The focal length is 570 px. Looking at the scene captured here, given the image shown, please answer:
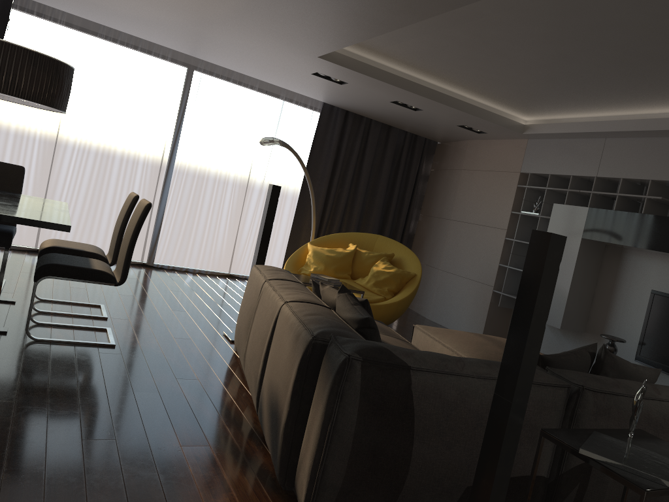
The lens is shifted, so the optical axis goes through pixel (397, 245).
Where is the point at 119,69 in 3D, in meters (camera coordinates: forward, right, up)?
(6.42, -3.11, 1.96)

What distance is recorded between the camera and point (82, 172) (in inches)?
253

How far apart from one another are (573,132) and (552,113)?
1.12 ft

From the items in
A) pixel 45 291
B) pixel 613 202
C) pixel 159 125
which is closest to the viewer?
pixel 45 291

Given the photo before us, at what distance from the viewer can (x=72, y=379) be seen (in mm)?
3049

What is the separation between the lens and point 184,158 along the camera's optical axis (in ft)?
23.0

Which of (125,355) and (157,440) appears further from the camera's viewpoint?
(125,355)

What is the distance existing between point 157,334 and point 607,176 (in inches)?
172

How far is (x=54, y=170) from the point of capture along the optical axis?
20.5 ft

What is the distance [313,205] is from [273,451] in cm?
466

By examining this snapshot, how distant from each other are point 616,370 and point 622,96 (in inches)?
116

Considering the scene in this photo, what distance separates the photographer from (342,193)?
26.1ft

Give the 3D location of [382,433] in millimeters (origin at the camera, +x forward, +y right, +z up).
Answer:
(2129, -57, -695)

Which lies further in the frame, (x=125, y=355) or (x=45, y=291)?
(x=45, y=291)

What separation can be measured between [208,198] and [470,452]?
582cm

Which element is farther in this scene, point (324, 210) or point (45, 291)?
point (324, 210)

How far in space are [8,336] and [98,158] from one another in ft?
11.5

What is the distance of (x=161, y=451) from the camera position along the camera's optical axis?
2.49 metres

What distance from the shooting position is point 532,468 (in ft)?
7.01

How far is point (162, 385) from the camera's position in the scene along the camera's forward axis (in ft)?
10.6

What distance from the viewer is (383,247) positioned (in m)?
6.69

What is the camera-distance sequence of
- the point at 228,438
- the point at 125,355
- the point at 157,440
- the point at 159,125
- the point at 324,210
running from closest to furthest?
the point at 157,440 → the point at 228,438 → the point at 125,355 → the point at 159,125 → the point at 324,210

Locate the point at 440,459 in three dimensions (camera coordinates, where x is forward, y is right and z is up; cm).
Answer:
(221, 16, -82)
